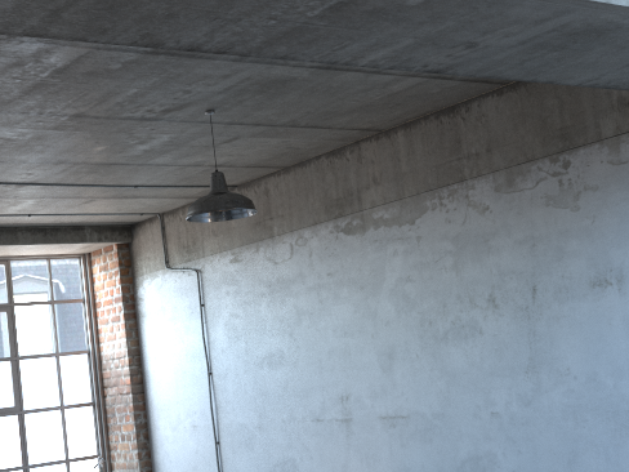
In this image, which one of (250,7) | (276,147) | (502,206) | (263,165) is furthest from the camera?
(263,165)

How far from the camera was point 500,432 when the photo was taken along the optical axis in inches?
334

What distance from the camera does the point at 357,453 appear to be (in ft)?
32.1

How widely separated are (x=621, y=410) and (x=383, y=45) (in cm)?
357

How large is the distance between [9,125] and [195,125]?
4.51 feet

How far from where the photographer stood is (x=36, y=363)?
42.0 feet

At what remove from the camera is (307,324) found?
33.8 feet

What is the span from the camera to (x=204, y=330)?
38.3 ft

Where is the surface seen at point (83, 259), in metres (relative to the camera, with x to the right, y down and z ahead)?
(-2.70, 0.28, 13.30)

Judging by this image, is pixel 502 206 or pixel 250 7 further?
pixel 502 206

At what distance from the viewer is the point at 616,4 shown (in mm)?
5077

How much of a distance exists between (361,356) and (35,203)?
3480mm

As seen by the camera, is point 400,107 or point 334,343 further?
point 334,343

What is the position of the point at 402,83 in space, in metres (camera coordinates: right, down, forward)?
(0.61, -1.06, 7.94)

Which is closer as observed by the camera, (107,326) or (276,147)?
(276,147)

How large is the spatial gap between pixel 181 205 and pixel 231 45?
7.08m

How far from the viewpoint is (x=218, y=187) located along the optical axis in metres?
7.91

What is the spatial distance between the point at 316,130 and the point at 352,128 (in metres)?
0.30

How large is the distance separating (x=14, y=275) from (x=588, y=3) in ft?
30.1

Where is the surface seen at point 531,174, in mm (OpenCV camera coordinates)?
(1551, -437, 8202)

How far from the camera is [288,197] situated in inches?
414

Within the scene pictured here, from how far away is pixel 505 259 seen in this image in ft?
27.6

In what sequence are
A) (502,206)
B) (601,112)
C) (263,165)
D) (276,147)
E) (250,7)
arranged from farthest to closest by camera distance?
(263,165)
(276,147)
(502,206)
(601,112)
(250,7)
